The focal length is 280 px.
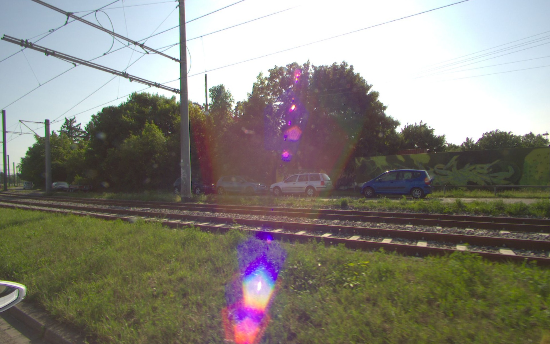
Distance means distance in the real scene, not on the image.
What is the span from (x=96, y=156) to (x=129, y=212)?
29152 mm

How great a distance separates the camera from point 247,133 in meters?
26.3

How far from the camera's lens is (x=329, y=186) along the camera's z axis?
1776 centimetres

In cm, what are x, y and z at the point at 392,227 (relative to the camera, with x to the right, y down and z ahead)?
(282, 117, 680)

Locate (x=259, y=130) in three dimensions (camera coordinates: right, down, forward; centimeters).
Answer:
(-150, -431, 2665)

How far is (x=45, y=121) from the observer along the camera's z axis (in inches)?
1108

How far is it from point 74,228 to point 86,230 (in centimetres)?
44

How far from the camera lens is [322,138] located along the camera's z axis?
103 ft

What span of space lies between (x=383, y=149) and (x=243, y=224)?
3982cm

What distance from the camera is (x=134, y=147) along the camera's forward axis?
27977 millimetres

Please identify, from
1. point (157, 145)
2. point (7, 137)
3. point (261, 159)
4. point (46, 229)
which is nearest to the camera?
point (46, 229)

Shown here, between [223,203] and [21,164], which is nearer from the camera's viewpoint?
[223,203]

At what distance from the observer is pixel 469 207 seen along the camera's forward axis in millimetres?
8827

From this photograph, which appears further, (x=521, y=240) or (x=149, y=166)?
(x=149, y=166)

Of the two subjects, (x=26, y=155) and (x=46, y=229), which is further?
(x=26, y=155)

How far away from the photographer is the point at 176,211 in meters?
11.3

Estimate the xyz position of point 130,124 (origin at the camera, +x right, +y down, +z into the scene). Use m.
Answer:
(-17.40, -6.12, 33.81)

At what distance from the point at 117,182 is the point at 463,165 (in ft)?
120

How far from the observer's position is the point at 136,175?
98.4ft

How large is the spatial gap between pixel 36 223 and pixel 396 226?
8713 millimetres

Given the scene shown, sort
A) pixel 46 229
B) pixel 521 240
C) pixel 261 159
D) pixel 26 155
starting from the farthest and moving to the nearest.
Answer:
1. pixel 26 155
2. pixel 261 159
3. pixel 46 229
4. pixel 521 240

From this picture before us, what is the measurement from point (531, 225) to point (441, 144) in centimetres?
6251

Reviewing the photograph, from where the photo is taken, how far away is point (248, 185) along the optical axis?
2004 cm
